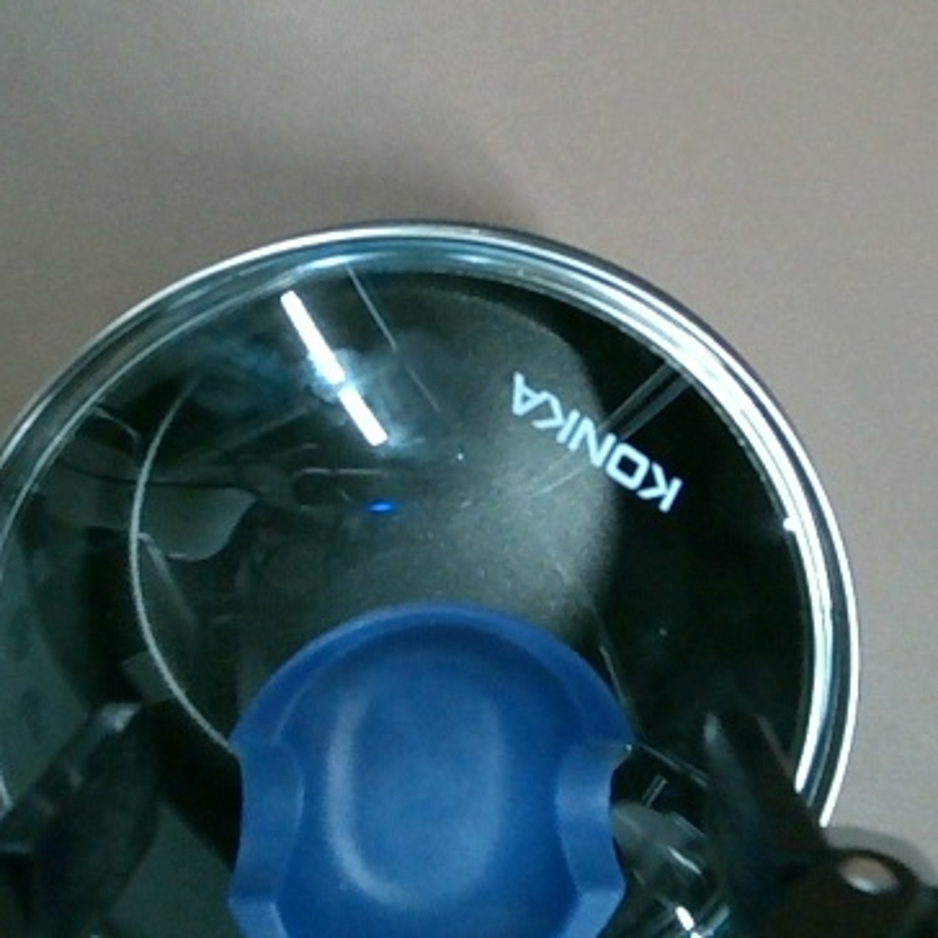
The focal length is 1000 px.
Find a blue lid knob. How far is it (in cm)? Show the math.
Position in the image: (434, 800)
Edges: (240, 802), (612, 802)
Apparent size = 612 - 240 = 372 px
Physical size ≈ 5.2 cm
Distance from the camera = focal length * physical size / apparent size = 1000 * 5.2 / 372 = 14.0 cm
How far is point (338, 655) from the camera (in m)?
0.138
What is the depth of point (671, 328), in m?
0.183
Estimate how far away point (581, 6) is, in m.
0.258
